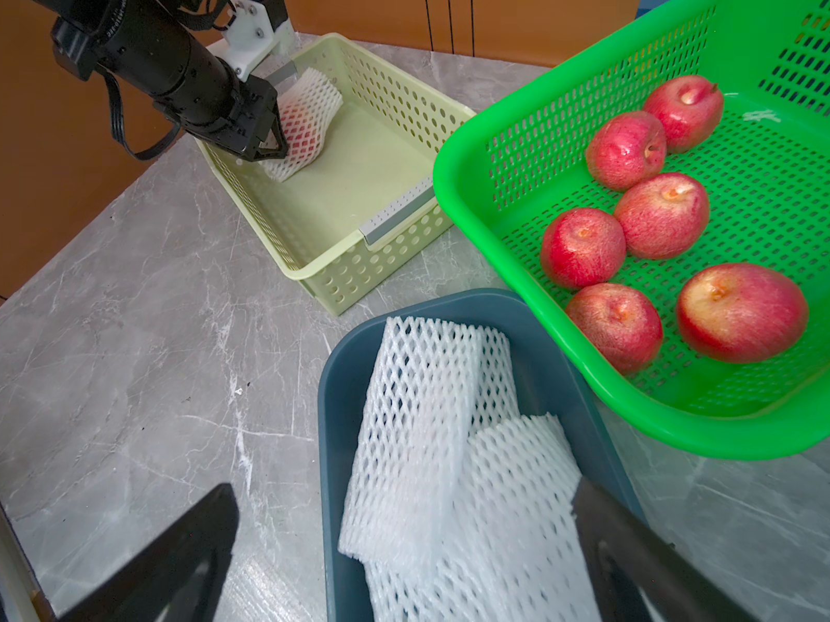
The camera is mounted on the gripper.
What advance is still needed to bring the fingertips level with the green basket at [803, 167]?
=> Approximately 10.3 inches
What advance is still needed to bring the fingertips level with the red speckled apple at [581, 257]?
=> Approximately 7.3 inches
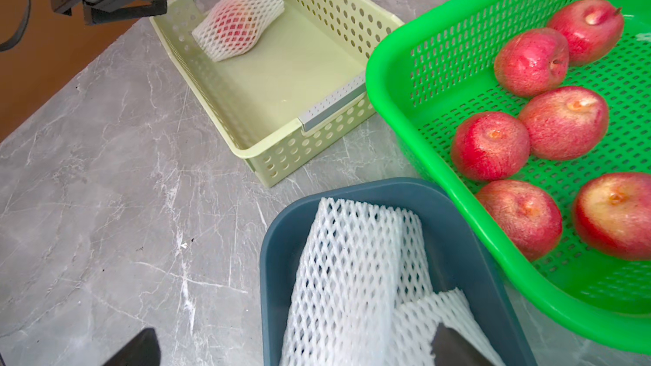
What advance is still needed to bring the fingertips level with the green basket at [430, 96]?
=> Approximately 10.7 inches
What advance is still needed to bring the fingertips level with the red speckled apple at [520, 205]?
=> Approximately 5.1 inches
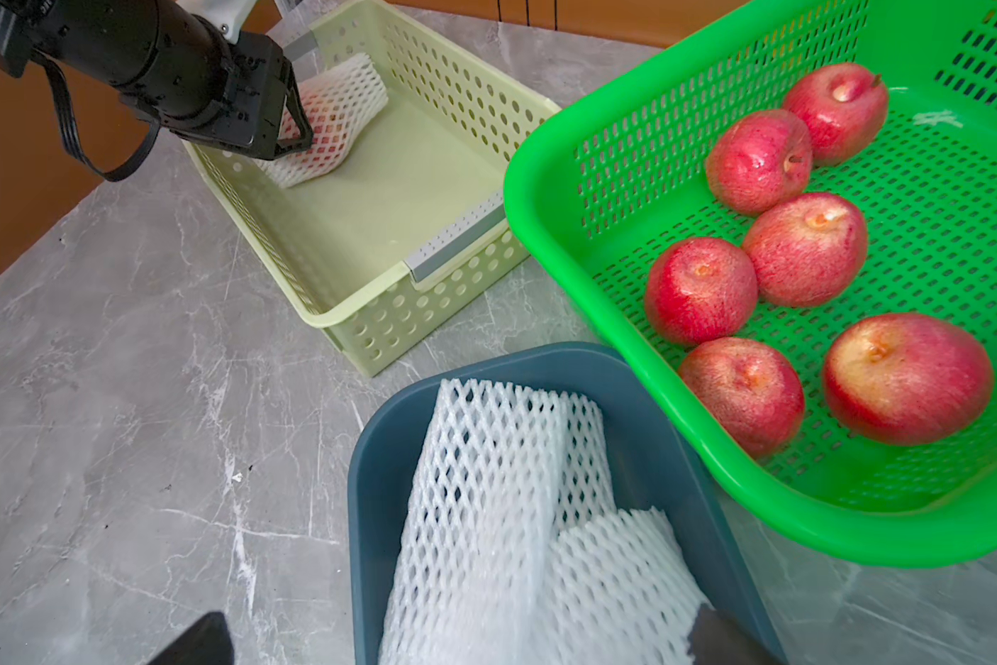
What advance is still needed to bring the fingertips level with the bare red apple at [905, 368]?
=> Approximately 5.3 inches
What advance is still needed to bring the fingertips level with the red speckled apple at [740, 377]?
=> Approximately 5.9 inches
